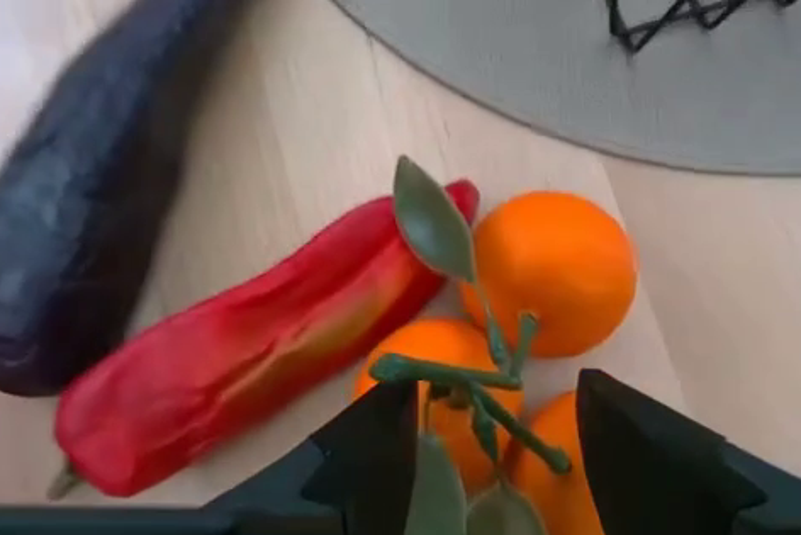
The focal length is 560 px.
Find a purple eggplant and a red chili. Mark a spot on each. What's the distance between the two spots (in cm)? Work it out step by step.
Purple eggplant: pixel (68, 204), depth: about 13.3 cm
Red chili: pixel (231, 364), depth: about 13.3 cm
Difference in the image plane: about 5.6 cm
Depth difference = 13.3 - 13.3 = 0.0 cm
Straight-line distance = sqrt(difference in the image plane^2 + depth difference^2) = sqrt(5.6^2 + 0.0^2) = 5.6 cm
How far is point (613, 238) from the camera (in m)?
0.139
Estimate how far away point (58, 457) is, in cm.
15.6
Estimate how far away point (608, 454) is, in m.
0.091
